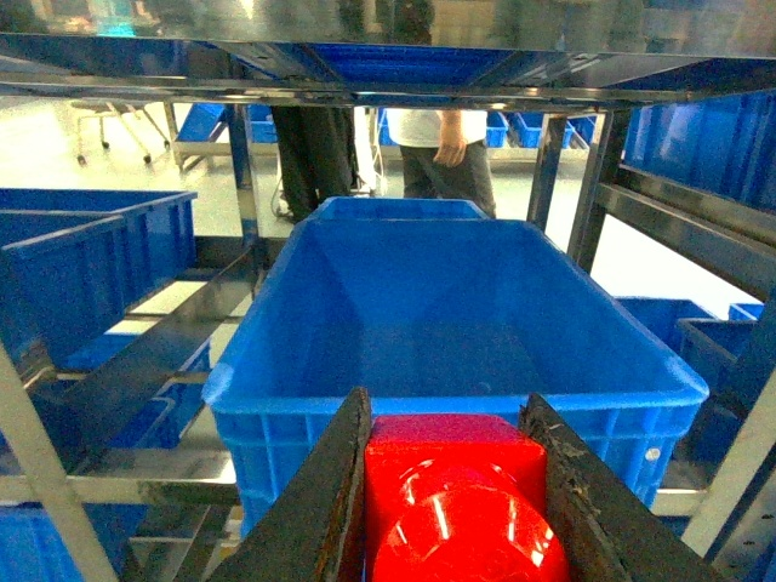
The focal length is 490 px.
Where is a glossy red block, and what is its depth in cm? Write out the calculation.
Position in the image: (455, 486)
Endpoints: (366, 498), (545, 498)
Size in the image = 545 - 366 = 179 px
Physical size ≈ 2.8 cm
Depth = focal length * physical size / size in the image = 490 * 2.8 / 179 = 7.7 cm
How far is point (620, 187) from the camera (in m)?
0.989
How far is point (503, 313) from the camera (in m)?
0.737
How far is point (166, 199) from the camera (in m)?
0.955
